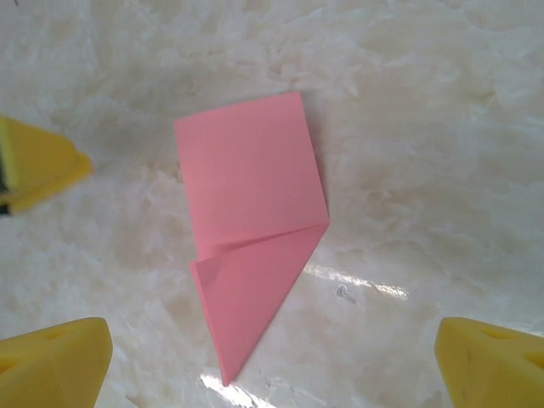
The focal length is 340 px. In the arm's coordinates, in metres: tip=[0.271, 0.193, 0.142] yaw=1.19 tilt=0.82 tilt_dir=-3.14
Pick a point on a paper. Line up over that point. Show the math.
Paper: at (259, 216)
Where the gripper would land: (352, 318)
Error right in the image ~ -0.058 m
Error up in the image ~ 0.070 m
Image right, in the arm's axes = (cos(yaw), sin(yaw)) = (cos(1.19), sin(1.19)) = (0.372, 0.928)
Image up, in the arm's axes = (-sin(yaw), cos(yaw)) = (-0.928, 0.372)
Move = error right * image right + error up * image up = -0.058 * (0.372, 0.928) + 0.070 * (-0.928, 0.372) = (-0.087, -0.028) m
Goal = tip + move = (0.271, 0.193) + (-0.087, -0.028) = (0.184, 0.165) m
Length of the move = sqrt((-0.087)**2 + (-0.028)**2) = 0.091 m
Lined up before the move (within 0.02 m)? 0.091 >= 0.02, so no
